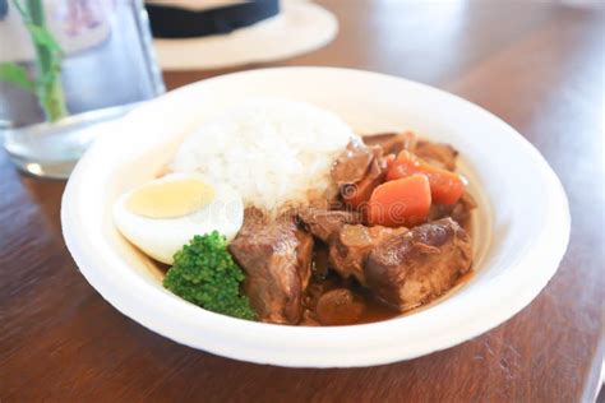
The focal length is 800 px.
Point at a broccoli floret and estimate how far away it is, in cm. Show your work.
Position in the image: (209, 277)
Edge pixels: (183, 246), (248, 319)
Apparent span = √((248 − 183)² + (319 − 246)²) = 98 px
Physical span ≈ 3.7 cm
Depth = focal length × physical span / apparent span = 800 × 3.7 / 98 = 30.2 cm
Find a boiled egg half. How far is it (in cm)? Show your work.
Position in the image: (176, 213)
Edge pixels: (115, 222), (243, 204)
Apparent span = √((243 − 115)² + (222 − 204)²) = 129 px
Physical span ≈ 5.3 cm
Depth = focal length × physical span / apparent span = 800 × 5.3 / 129 = 32.9 cm
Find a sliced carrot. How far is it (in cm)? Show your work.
Position in the image: (437, 177)
Edge pixels: (392, 161), (462, 193)
Apparent span = √((462 − 392)² + (193 − 161)²) = 77 px
Physical span ≈ 3.5 cm
Depth = focal length × physical span / apparent span = 800 × 3.5 / 77 = 36.4 cm
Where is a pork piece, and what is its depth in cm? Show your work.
Position in the image: (273, 264)
Edge pixels: (262, 212), (285, 323)
Apparent span = √((285 − 262)² + (323 − 212)²) = 113 px
Physical span ≈ 4.4 cm
Depth = focal length × physical span / apparent span = 800 × 4.4 / 113 = 31.2 cm
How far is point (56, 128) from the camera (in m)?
0.395
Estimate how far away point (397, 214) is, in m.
0.346
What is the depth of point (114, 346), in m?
0.300
